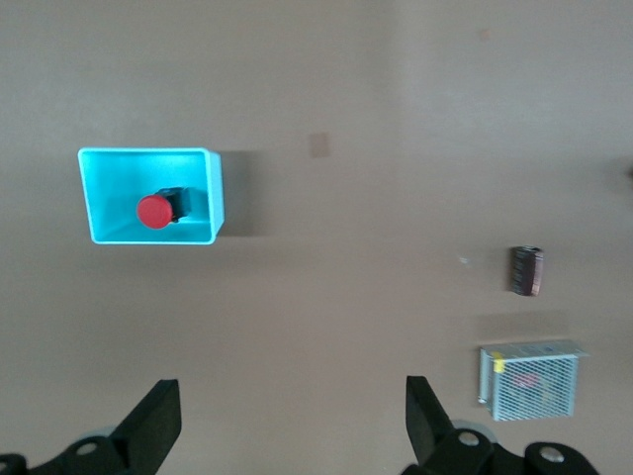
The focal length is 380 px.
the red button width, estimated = 3.9 centimeters.
